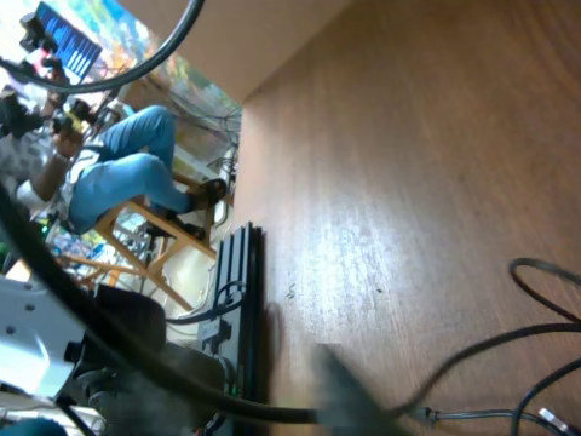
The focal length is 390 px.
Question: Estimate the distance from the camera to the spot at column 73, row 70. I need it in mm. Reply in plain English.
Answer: Estimated at 2181 mm.

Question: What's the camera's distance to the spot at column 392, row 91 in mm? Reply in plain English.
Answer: It's about 440 mm away.

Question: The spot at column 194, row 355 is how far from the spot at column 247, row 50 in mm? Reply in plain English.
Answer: Somewhere around 525 mm.

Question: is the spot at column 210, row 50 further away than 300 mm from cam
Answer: Yes.

